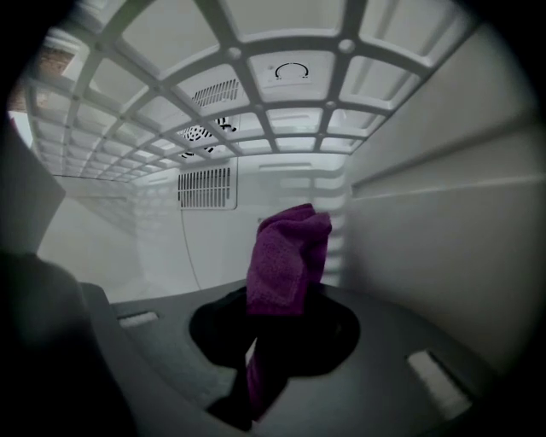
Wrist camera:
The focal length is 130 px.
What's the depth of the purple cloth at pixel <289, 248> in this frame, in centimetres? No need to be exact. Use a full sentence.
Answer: In camera coordinates, the purple cloth at pixel <289, 248> has a depth of 9 cm.
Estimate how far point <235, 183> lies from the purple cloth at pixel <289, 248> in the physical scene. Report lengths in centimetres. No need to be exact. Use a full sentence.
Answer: The vector from the purple cloth at pixel <289, 248> to point <235, 183> has a length of 10 cm.
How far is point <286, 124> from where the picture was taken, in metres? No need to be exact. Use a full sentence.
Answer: The depth of point <286, 124> is 0.12 m.
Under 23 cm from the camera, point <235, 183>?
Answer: yes
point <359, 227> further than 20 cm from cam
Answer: no
